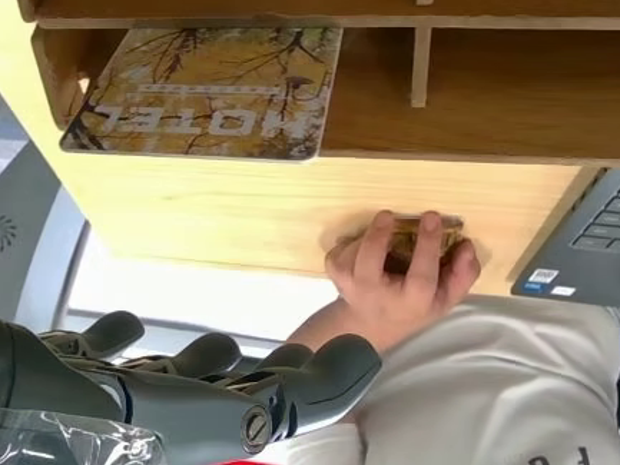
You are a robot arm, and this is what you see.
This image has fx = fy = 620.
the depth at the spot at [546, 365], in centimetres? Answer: It's roughly 82.3 cm from the lens.
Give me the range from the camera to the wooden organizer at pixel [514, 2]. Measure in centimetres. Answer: Approximately 14.8 cm.
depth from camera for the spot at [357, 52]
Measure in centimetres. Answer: 18.2 cm from the camera.
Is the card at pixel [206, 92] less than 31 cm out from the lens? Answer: Yes.
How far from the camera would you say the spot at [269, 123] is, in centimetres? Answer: It's about 12.7 cm away.
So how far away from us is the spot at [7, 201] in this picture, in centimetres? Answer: The camera is 131.0 cm from the spot at [7, 201].
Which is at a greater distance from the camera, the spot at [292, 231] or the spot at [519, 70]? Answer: The spot at [292, 231] is the more distant one.
